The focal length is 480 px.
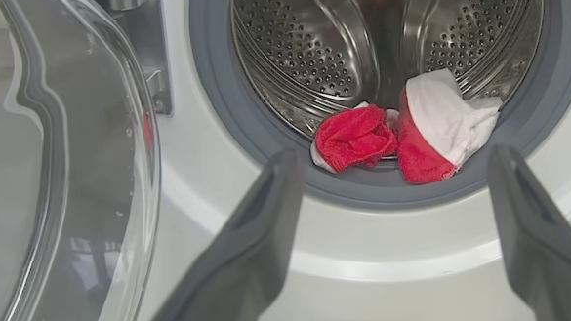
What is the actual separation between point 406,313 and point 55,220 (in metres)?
0.356

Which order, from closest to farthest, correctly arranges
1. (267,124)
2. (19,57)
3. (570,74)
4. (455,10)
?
(19,57)
(570,74)
(267,124)
(455,10)

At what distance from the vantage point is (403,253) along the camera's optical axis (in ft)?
1.611

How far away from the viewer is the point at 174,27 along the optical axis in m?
0.396

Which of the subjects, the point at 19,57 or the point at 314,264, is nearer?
the point at 19,57

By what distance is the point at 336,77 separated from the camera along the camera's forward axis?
769mm

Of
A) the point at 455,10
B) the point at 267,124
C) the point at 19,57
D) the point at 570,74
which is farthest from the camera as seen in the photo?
the point at 455,10

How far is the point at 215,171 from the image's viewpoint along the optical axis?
0.463 meters

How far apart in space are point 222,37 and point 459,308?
0.369 m

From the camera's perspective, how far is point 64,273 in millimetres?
318

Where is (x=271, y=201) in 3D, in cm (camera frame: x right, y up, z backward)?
(-0.2, -0.8, -9.4)

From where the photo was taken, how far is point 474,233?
0.468 metres

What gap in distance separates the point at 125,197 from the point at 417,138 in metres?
0.306

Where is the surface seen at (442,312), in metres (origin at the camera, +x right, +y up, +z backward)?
(0.170, -0.168, -0.508)

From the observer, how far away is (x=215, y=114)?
434 mm

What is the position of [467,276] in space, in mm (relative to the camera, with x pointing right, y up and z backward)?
(187, -123, -476)

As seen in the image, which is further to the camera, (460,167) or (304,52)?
(304,52)

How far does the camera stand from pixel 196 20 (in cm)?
38.6

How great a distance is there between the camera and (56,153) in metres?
0.296

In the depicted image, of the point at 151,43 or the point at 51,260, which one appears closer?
the point at 51,260

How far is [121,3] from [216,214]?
0.212 meters

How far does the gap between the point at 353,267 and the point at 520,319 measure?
20.2 centimetres

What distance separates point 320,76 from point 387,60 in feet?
0.370
